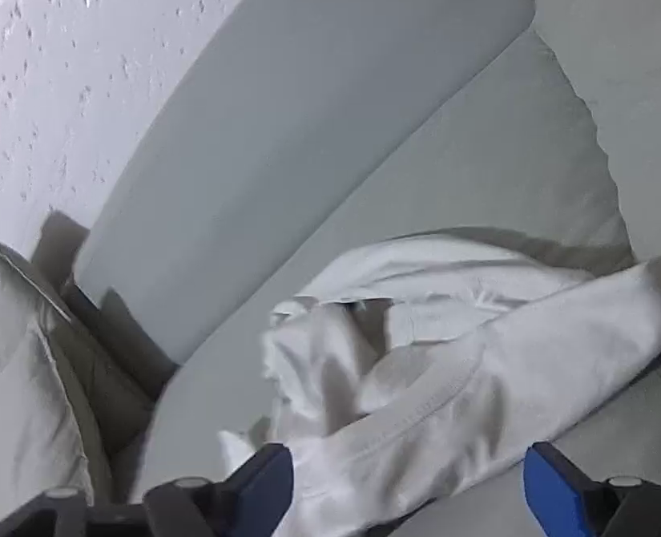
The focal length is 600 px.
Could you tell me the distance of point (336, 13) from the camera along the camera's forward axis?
23.14 inches

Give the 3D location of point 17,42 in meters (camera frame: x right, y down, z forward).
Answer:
(-0.495, -0.355, 0.784)

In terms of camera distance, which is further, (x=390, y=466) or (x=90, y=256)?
(x=90, y=256)

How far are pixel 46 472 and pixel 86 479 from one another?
0.235ft

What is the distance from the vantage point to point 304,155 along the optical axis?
678 mm

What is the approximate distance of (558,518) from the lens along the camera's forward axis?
3.82 inches

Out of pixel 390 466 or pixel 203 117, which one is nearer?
pixel 390 466

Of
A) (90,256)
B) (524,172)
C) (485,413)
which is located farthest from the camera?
(90,256)

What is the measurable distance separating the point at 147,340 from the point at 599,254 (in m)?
0.806

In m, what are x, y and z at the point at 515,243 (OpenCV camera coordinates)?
(0.114, -0.017, 0.356)

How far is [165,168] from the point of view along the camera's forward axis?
77.8 centimetres

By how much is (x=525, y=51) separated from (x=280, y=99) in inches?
11.29

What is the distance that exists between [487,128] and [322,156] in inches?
9.56

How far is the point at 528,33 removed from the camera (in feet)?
1.666

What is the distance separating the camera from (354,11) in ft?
1.902

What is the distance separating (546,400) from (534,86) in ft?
0.962

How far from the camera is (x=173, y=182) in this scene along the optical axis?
2.565ft

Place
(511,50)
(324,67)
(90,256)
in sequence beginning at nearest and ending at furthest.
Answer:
(511,50), (324,67), (90,256)

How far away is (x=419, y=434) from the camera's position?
27.3 centimetres

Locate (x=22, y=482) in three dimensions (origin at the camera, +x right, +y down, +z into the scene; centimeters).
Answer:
(-52.0, 33.6, 84.0)

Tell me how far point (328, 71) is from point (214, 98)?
6.21 inches

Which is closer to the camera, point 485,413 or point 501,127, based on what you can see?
point 485,413

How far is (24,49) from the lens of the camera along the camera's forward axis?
79.4 centimetres
